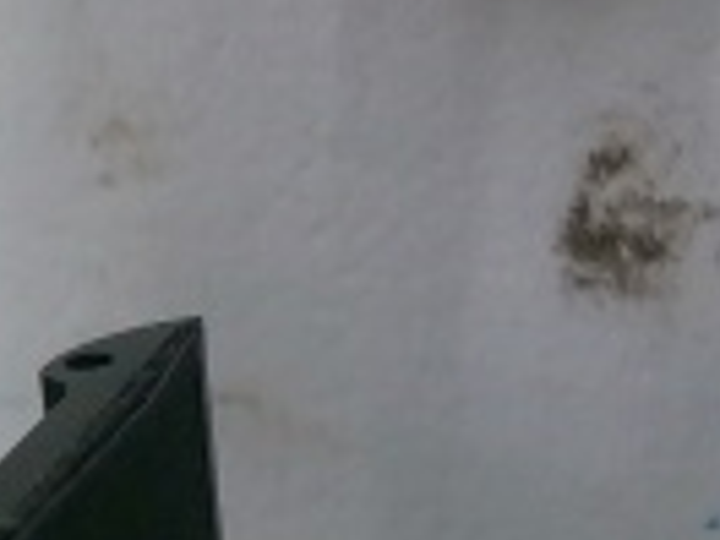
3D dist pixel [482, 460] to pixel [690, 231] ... 4.6 centimetres.
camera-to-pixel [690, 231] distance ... 16.4 centimetres.
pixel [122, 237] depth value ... 18.0 centimetres.
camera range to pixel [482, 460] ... 17.7 centimetres.
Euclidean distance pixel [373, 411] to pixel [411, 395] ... 0.6 centimetres.
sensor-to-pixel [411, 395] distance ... 17.7 centimetres.
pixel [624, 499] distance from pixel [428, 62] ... 7.0 centimetres.
